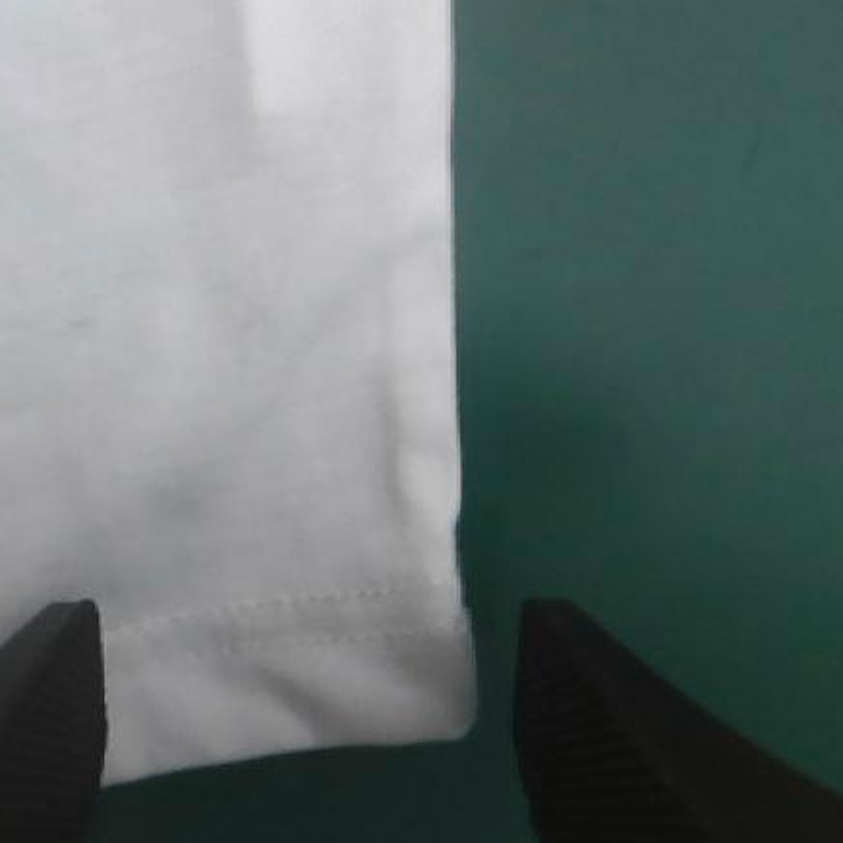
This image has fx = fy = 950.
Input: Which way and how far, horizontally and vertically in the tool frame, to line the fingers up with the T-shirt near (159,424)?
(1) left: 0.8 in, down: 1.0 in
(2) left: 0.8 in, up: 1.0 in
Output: (2) left: 0.8 in, up: 1.0 in
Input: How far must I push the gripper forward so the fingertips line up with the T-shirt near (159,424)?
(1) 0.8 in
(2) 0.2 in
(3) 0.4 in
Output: (1) 0.8 in
